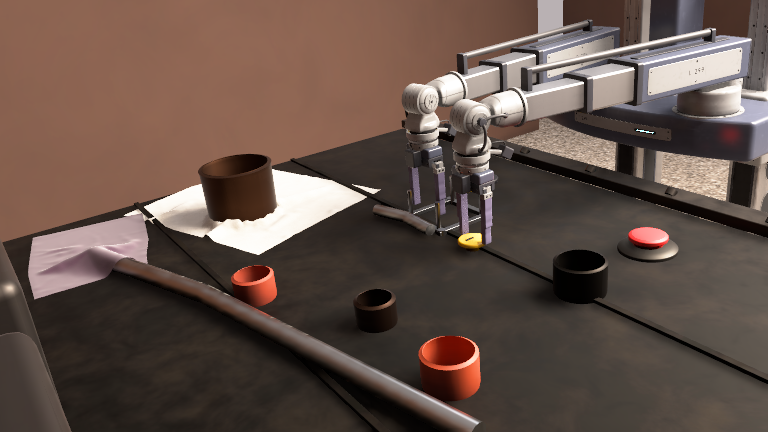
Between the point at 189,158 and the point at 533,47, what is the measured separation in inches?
84.84

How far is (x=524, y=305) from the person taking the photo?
1196 mm

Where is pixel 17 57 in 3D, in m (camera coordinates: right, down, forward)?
(-1.494, -0.646, 2.861)

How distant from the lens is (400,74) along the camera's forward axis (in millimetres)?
3939

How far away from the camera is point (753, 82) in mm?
1659

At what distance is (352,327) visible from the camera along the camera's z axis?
118.4 centimetres

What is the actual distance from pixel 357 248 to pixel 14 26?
7.022ft

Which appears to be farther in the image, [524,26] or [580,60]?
[524,26]

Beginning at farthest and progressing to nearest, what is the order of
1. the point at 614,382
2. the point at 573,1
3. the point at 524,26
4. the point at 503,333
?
the point at 573,1 > the point at 524,26 > the point at 503,333 > the point at 614,382

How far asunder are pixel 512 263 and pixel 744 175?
2.600ft

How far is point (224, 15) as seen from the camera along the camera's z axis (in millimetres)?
3290

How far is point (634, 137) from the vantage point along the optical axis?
166.2 cm

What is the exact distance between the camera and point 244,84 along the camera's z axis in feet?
11.282

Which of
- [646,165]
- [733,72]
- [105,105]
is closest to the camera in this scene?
[733,72]

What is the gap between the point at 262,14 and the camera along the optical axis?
3392 mm

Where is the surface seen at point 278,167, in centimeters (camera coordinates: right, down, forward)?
(-30.4, -14.0, 202.0)

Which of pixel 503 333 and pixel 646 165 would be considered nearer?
pixel 503 333

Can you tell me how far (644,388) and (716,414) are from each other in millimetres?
95

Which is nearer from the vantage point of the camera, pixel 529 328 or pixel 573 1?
pixel 529 328

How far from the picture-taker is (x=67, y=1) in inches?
114.44

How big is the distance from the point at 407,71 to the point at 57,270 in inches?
108.65

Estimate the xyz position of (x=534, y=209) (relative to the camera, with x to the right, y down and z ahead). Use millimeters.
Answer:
(336, -15, 1567)

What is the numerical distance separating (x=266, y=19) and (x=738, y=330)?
2826 millimetres
